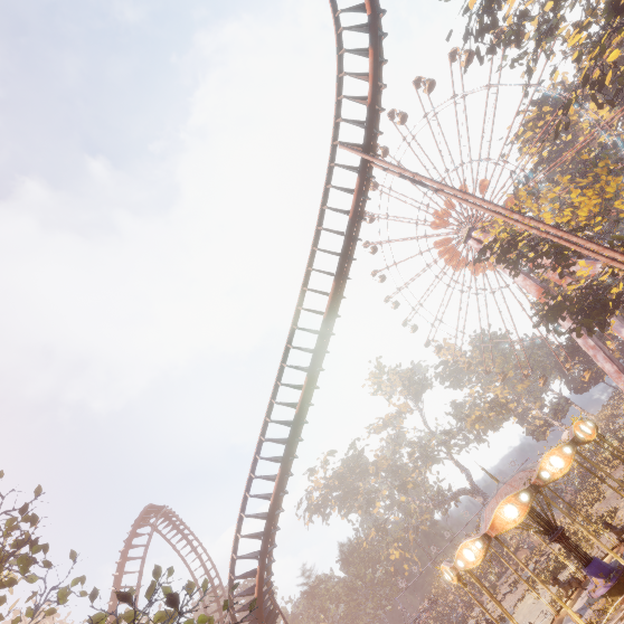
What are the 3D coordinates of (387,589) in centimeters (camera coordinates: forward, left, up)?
(7696, -1657, -6139)

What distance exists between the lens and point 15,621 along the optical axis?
11.1 ft

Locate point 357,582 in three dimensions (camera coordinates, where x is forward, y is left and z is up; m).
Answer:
(73.44, -9.48, -57.01)

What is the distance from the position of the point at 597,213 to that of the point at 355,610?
3188 inches

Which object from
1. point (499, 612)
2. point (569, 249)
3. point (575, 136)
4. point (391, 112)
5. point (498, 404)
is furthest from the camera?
point (575, 136)

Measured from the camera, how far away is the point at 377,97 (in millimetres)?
15982

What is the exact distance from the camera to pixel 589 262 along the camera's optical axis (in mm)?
37351

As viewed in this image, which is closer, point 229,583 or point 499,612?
point 229,583

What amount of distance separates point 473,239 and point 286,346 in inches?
1595

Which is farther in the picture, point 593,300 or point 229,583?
point 593,300

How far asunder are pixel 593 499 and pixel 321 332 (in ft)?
101

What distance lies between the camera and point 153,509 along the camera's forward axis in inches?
1179

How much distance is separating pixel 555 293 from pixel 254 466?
44.6 metres

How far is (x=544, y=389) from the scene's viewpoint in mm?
75764

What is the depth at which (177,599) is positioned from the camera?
3.03 meters

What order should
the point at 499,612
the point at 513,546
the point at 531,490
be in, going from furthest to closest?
the point at 513,546 > the point at 499,612 > the point at 531,490

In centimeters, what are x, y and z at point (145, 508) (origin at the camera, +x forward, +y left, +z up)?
(2987, 1436, -1699)

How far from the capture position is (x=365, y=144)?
15.0 metres

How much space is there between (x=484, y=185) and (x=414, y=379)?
120 ft

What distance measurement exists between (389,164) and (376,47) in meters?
5.19

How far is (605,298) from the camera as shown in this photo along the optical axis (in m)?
25.3

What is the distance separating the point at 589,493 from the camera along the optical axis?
33.6m
